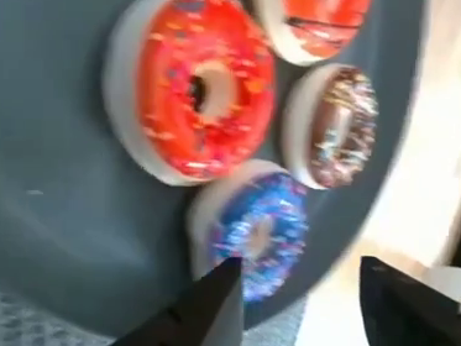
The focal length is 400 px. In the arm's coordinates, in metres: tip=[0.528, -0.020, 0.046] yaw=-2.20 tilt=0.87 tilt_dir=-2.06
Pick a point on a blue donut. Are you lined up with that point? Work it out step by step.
Blue donut: pixel (267, 202)
Going straight down, the gripper lands at: (243, 252)
Offset right in the image ≈ 0.009 m
Offset up in the image ≈ 0.015 m
Image right, in the arm's axes = (cos(yaw), sin(yaw)) = (cos(-2.20), sin(-2.20)) = (-0.589, -0.808)
Image up, in the arm's axes = (-sin(yaw), cos(yaw)) = (0.808, -0.589)
Move = offset right · image right + offset up · image up = 0.009 · (-0.589, -0.808) + 0.015 · (0.808, -0.589) = (0.007, -0.016) m
New position = tip + move = (0.528, -0.020) + (0.007, -0.016) = (0.535, -0.036) m
Length of the move = √(0.007² + (-0.016)²) = 0.017 m
Lined up (within 0.02 m)? 0.017 < 0.02, so yes
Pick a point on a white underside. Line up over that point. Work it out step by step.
White underside: pixel (207, 208)
Going straight down, the gripper lands at: (243, 252)
Offset right in the image ≈ -0.006 m
Offset up in the image ≈ 0.014 m
Image right, in the arm's axes = (cos(yaw), sin(yaw)) = (cos(-2.20), sin(-2.20)) = (-0.589, -0.808)
Image up, in the arm's axes = (-sin(yaw), cos(yaw)) = (0.808, -0.589)
Move = offset right · image right + offset up · image up = -0.006 · (-0.589, -0.808) + 0.014 · (0.808, -0.589) = (0.015, -0.003) m
New position = tip + move = (0.528, -0.020) + (0.015, -0.003) = (0.543, -0.023) m
Length of the move = √(0.015² + (-0.003)²) = 0.015 m
Lined up before the move (within 0.02 m)? 0.015 < 0.02, so yes
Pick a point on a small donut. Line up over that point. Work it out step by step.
Small donut: pixel (188, 80)
Going straight down, the gripper lands at: (243, 252)
Offset right in the image ≈ -0.021 m
Offset up in the image ≈ 0.051 m
Image right, in the arm's axes = (cos(yaw), sin(yaw)) = (cos(-2.20), sin(-2.20)) = (-0.589, -0.808)
Image up, in the arm's axes = (-sin(yaw), cos(yaw)) = (0.808, -0.589)
Move = offset right · image right + offset up · image up = -0.021 · (-0.589, -0.808) + 0.051 · (0.808, -0.589) = (0.054, -0.013) m
New position = tip + move = (0.528, -0.020) + (0.054, -0.013) = (0.582, -0.033) m
Length of the move = √(0.054² + (-0.013)²) = 0.056 m
Lined up before the move (within 0.02 m)? 0.056 ≥ 0.02, so no
